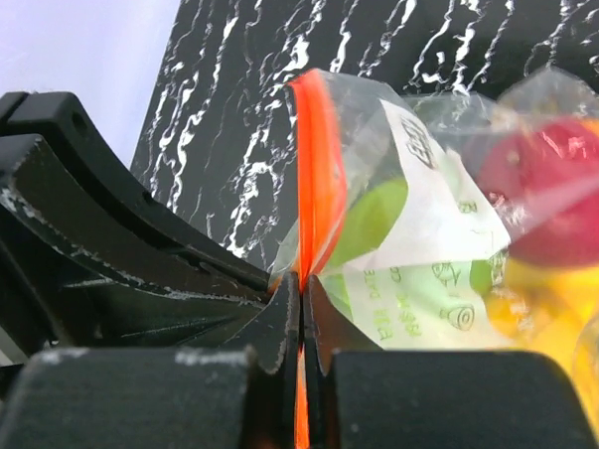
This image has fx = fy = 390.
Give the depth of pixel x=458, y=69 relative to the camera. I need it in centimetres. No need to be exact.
36
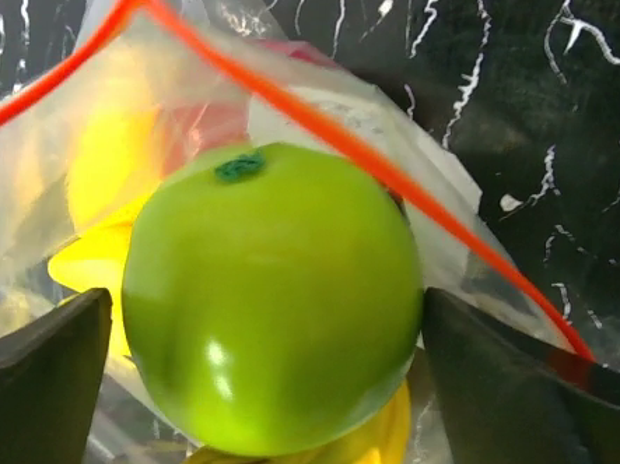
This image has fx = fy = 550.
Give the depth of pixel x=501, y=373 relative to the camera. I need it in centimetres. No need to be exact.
10
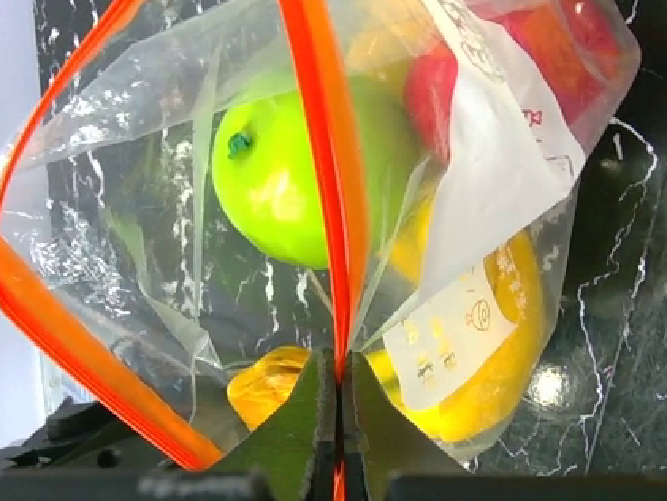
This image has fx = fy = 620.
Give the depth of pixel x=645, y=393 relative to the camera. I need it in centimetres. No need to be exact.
29
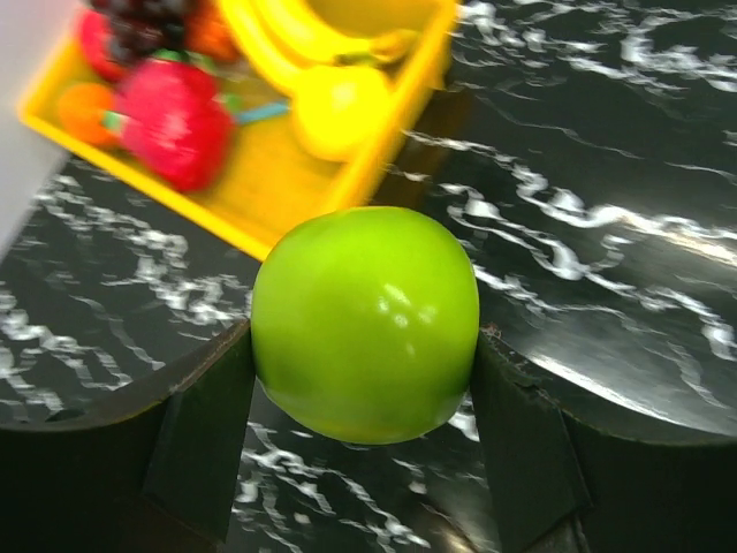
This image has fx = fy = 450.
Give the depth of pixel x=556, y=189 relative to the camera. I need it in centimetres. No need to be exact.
34
